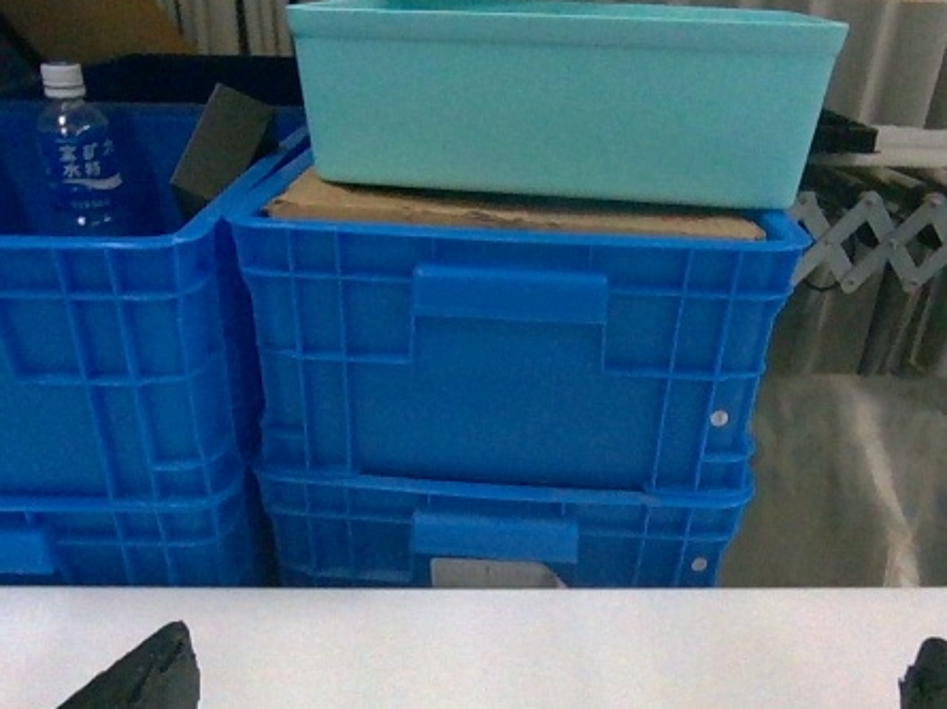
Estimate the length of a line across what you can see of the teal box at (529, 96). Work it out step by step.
Real size ≈ 30.0 cm
Opposite edges: (300, 82), (821, 114)
Apparent size = √((821 - 300)² + (114 - 82)²) = 522 px
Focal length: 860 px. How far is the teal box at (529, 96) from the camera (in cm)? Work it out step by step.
Depth = focal length · real size / apparent size = 860 · 30.0 / 522 = 49.4 cm
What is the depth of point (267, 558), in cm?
57.6
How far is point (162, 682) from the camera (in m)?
0.087
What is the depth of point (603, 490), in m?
0.526
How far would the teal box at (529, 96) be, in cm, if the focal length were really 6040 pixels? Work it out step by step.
Depth = focal length · real size / apparent size = 6040 · 30.0 / 522 = 347.1 cm
